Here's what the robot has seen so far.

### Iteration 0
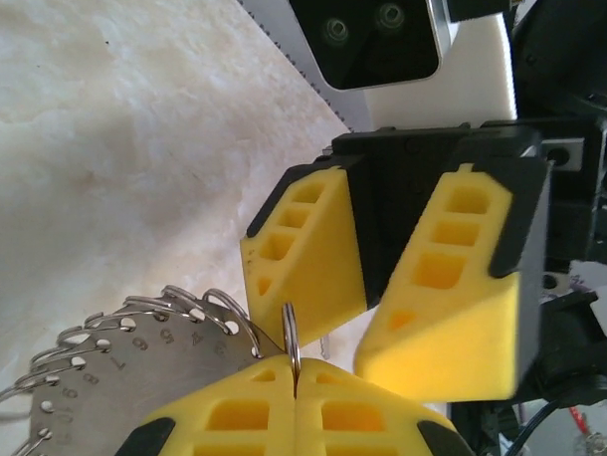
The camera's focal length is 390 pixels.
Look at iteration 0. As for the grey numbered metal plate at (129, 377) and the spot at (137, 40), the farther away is the spot at (137, 40).

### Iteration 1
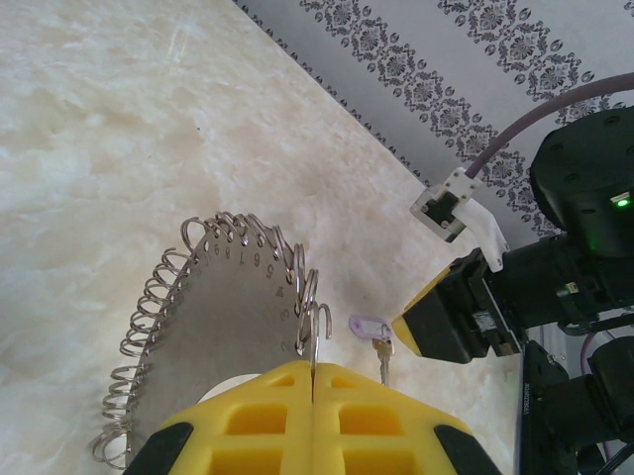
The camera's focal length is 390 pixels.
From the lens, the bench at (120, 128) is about three hundred thirty-three millimetres away.

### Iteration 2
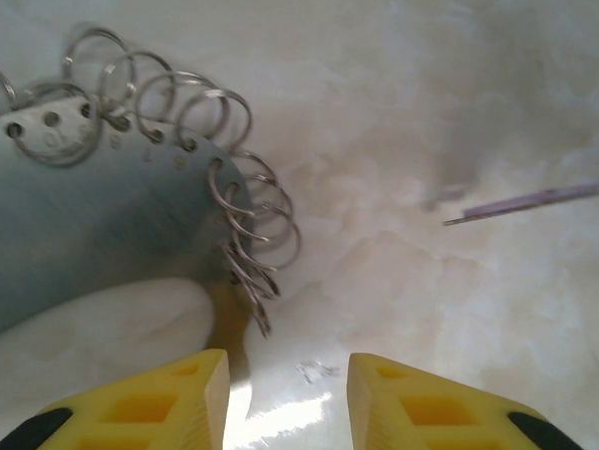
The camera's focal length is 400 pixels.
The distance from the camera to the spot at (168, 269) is one hundred eighteen millimetres.
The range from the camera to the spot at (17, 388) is one hundred three millimetres.
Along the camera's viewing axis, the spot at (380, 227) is one hundred forty-seven millimetres out.
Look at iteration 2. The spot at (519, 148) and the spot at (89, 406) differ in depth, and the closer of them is the spot at (89, 406).
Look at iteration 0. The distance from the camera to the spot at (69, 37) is two hundred eighty millimetres.

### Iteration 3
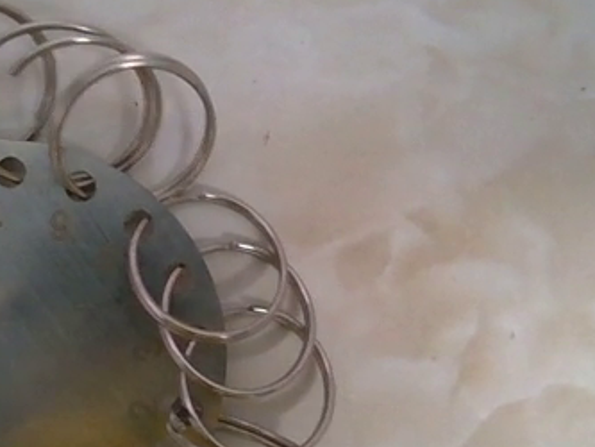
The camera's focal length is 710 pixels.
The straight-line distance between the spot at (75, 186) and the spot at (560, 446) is eighty-four millimetres.
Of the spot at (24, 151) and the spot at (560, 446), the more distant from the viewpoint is the spot at (560, 446).

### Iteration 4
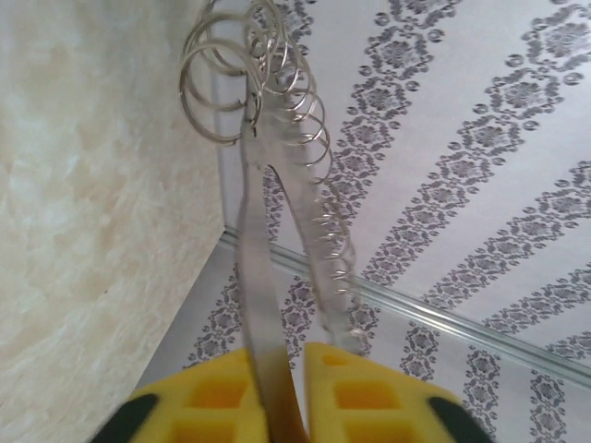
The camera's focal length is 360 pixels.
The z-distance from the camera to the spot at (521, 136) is four hundred eleven millimetres.
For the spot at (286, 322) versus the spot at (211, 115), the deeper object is the spot at (286, 322).
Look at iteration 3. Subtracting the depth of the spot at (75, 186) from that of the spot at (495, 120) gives twenty-three millimetres.
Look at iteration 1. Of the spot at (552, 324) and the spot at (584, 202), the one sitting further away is the spot at (552, 324).
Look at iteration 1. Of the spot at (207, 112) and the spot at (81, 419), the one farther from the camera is the spot at (207, 112).
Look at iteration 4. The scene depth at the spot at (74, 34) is two hundred thirty-six millimetres.
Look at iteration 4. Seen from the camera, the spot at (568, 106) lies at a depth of three hundred sixty-nine millimetres.
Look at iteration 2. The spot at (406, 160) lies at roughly one hundred fifty-two millimetres from the camera.
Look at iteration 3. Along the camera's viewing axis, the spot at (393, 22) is one hundred fifteen millimetres out.
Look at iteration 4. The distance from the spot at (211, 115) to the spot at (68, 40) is two hundred fifty-seven millimetres.
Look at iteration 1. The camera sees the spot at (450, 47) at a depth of five hundred seventy-seven millimetres.
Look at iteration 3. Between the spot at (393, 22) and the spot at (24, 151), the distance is sixty millimetres.
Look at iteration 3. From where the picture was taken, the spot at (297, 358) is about one hundred five millimetres away.
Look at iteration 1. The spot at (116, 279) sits two hundred fifty-nine millimetres from the camera.
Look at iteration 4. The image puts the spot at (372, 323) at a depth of seven hundred eighty-nine millimetres.
